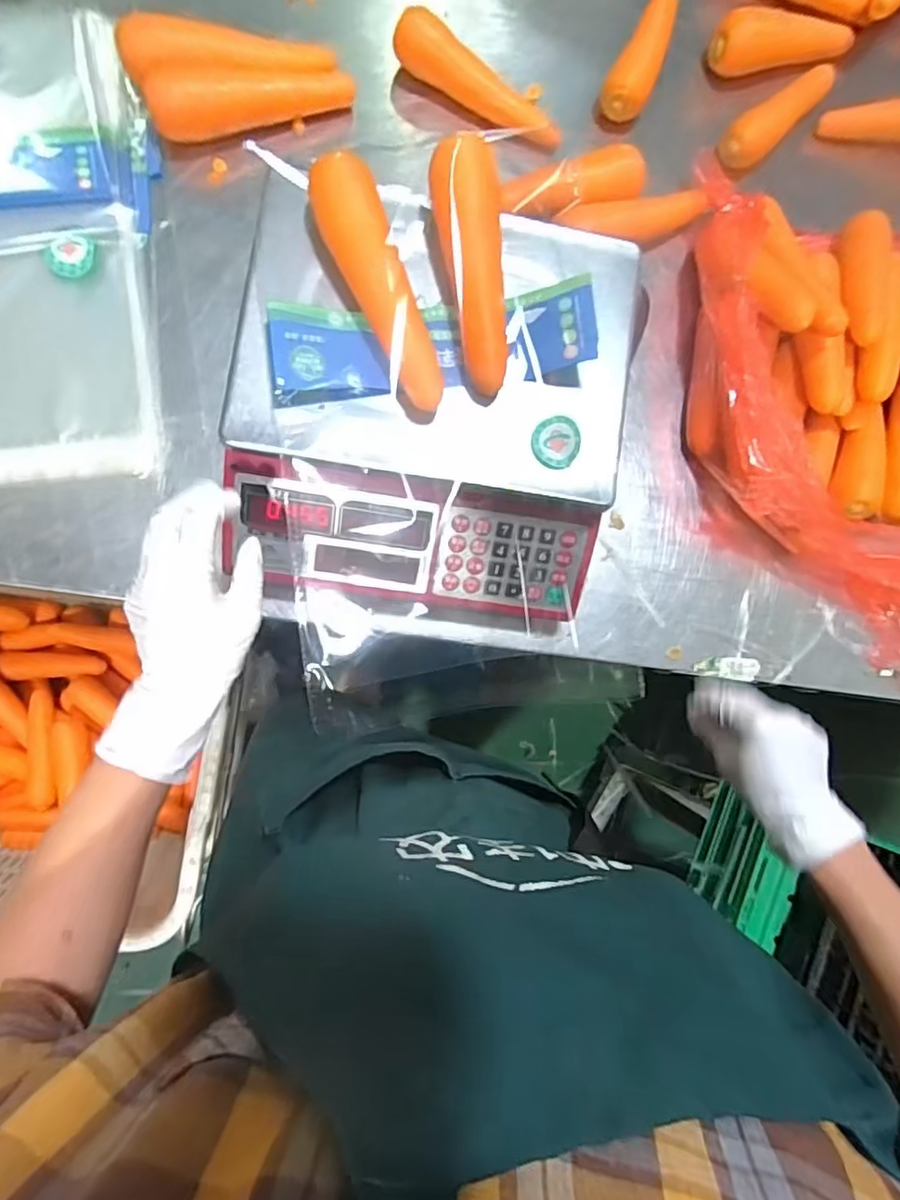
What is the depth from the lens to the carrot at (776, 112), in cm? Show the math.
Edge pixels: (828, 64), (723, 168)
Real size across the line of sight ≈ 15.3 cm
Size in pixels = √((828 − 723)² + (168 − 64)²) = 148 px
Focal length ≈ 600 px
Depth = focal length × real size / size in pixels = 600 × 15.3 / 148 = 62.0 cm
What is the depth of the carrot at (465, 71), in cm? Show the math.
Edge pixels: (401, 14), (553, 148)
Real size across the line of sight ≈ 19.5 cm
Size in pixels = √((553 − 401)² + (148 − 14)²) = 203 px
Depth = focal length × real size / size in pixels = 600 × 19.5 / 203 = 57.6 cm
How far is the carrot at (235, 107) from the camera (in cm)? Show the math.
Edge pixels: (144, 103), (354, 103)
Real size across the line of sight ≈ 19.2 cm
Size in pixels = 354 − 144 = 210 px
Depth = focal length × real size / size in pixels = 600 × 19.2 / 210 = 54.9 cm
